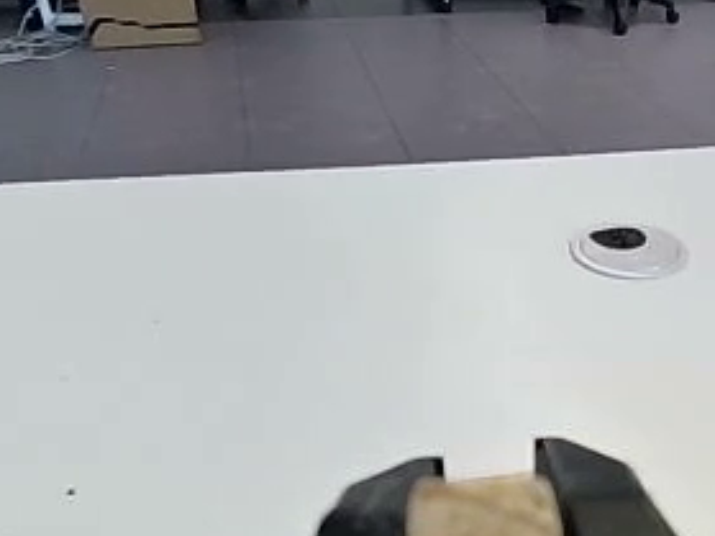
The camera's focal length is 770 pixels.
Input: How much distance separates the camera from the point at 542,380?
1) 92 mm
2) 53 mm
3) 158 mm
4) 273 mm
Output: 4)
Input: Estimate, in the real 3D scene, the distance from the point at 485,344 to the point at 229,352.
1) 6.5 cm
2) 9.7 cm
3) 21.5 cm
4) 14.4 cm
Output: 2)
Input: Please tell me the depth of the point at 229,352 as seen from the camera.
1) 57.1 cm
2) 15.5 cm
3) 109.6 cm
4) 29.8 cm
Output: 4)
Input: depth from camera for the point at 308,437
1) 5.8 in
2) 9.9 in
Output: 2)
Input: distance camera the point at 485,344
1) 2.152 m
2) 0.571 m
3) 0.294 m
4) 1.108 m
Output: 3)
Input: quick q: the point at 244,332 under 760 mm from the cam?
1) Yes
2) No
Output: 1)
